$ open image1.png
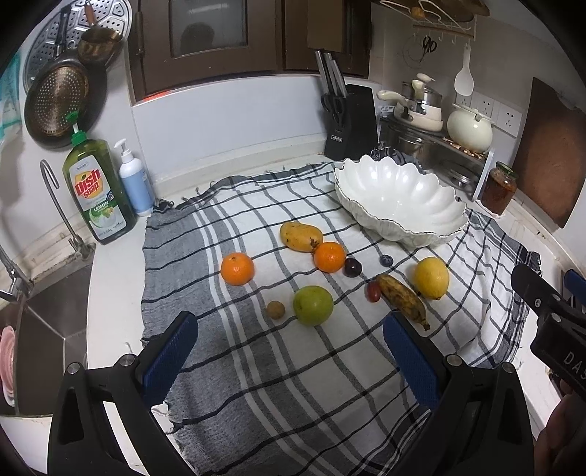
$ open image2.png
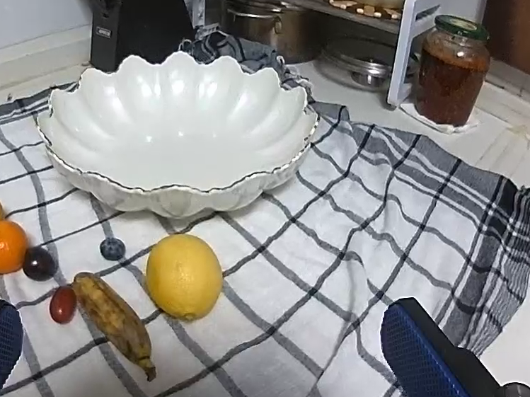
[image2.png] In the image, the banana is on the left.
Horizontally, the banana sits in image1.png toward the right.
